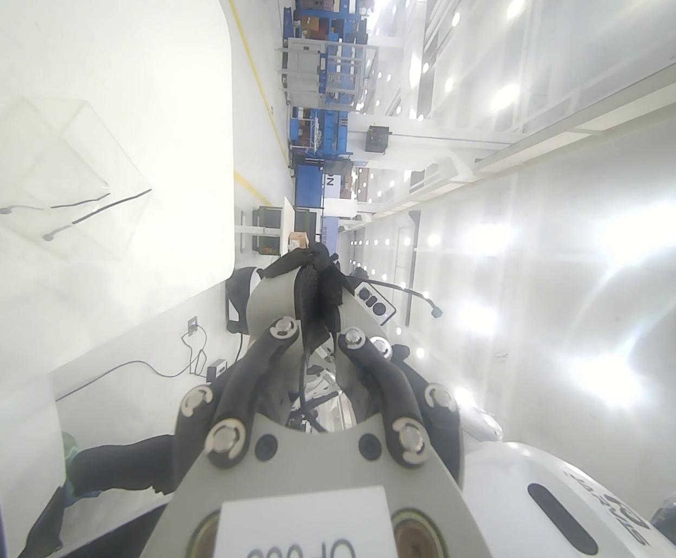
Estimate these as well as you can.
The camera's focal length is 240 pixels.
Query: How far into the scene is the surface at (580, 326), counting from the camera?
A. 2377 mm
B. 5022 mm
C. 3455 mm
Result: C. 3455 mm
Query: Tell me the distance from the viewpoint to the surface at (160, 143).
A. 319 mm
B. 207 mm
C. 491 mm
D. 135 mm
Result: A. 319 mm
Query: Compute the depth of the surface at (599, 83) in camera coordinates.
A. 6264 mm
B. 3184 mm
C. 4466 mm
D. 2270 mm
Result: B. 3184 mm
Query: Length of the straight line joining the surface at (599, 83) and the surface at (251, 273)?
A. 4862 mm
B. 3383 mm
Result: A. 4862 mm
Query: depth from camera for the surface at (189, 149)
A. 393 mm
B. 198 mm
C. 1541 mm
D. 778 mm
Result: A. 393 mm
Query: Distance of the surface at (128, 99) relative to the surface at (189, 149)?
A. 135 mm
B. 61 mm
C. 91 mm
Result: A. 135 mm
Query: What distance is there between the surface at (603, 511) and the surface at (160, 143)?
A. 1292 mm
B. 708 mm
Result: B. 708 mm
